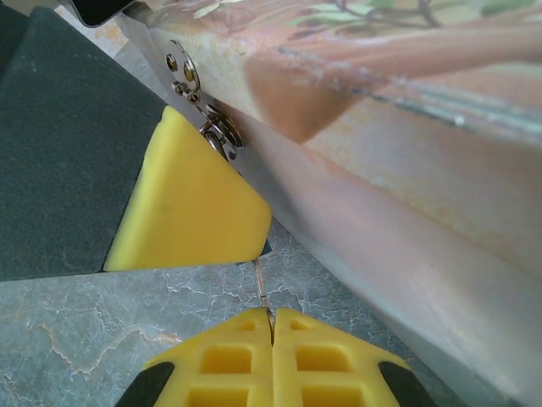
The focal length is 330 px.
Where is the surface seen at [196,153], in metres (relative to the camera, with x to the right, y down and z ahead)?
(-0.017, -0.010, 0.073)

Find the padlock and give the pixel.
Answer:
[265, 248]

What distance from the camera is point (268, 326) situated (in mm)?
79

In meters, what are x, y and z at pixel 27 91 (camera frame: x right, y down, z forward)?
(-0.048, -0.021, 0.063)

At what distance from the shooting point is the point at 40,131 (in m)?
0.063

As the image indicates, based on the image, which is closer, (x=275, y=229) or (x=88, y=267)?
(x=88, y=267)

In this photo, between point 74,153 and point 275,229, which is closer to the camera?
point 74,153

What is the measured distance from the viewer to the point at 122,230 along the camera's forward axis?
0.066 metres

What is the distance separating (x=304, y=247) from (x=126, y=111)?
0.404ft

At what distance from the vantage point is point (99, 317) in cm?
23.6

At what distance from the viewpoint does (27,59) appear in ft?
0.209

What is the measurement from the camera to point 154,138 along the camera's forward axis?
0.069 metres

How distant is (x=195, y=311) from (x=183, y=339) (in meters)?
0.016

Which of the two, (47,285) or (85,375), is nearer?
(85,375)

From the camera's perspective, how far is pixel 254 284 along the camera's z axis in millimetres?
184

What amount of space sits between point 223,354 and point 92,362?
19.4cm

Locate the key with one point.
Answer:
(260, 281)

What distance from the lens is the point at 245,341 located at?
73mm

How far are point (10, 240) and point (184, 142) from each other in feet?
0.120
